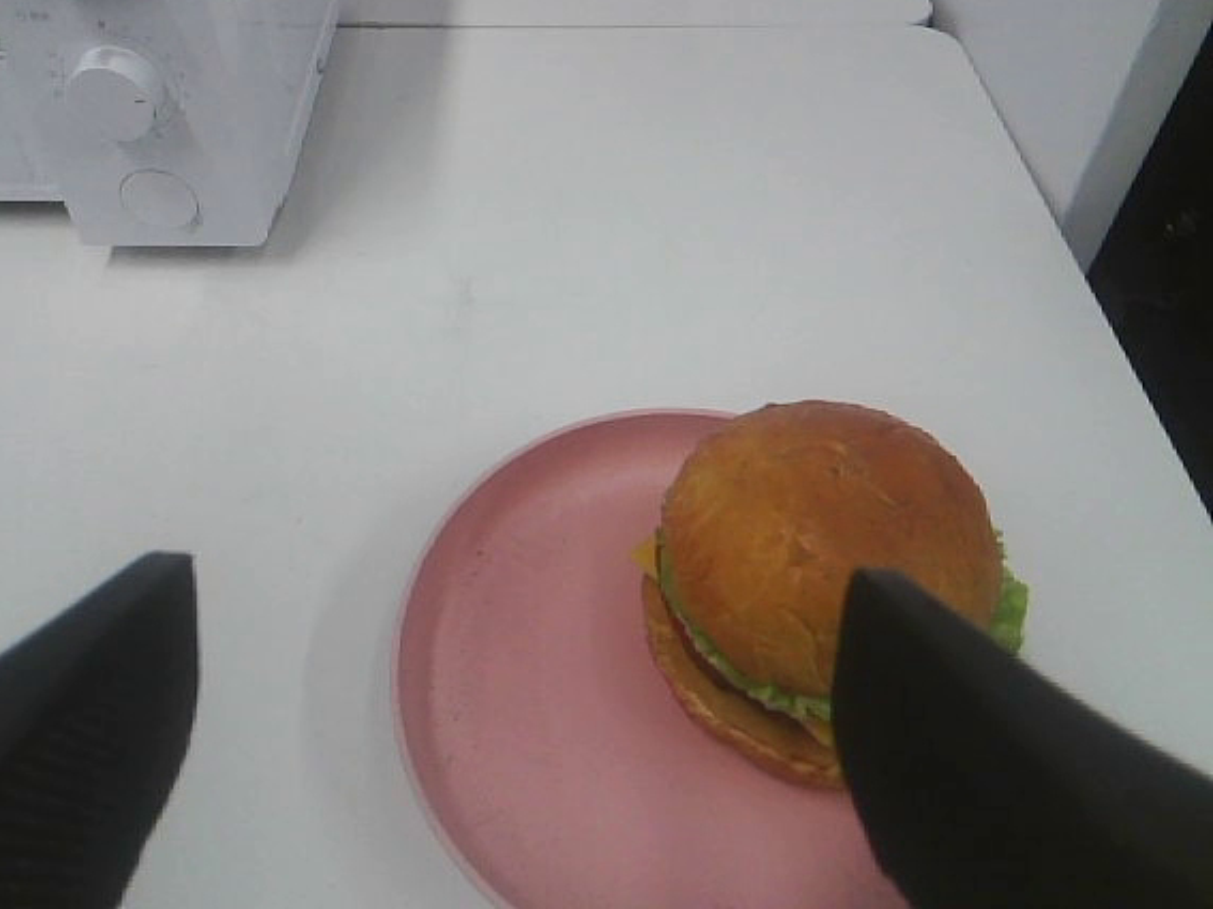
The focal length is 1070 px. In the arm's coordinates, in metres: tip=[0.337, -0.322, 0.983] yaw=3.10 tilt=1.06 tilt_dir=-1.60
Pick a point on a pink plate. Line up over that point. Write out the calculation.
Pink plate: at (531, 706)
Going straight down, the gripper lands: below the picture
Error right in the picture ≈ 0.003 m
Error up in the picture ≈ 0.087 m
Picture right, in the arm's axes = (cos(yaw), sin(yaw)) = (cos(3.10), sin(3.10)) = (-0.999, 0.042)
Picture up, in the arm's axes = (-sin(yaw), cos(yaw)) = (-0.042, -0.999)
Move = error right × picture right + error up × picture up = 0.003 × (-0.999, 0.042) + 0.087 × (-0.042, -0.999) = (-0.007, -0.087) m
New position = tip + move = (0.337, -0.322) + (-0.007, -0.087) = (0.330, -0.409) m
Length of the move = √((-0.007)² + (-0.087)²) = 0.087 m
Already lined up (within 0.02 m)? 0.087 ≥ 0.02, so no
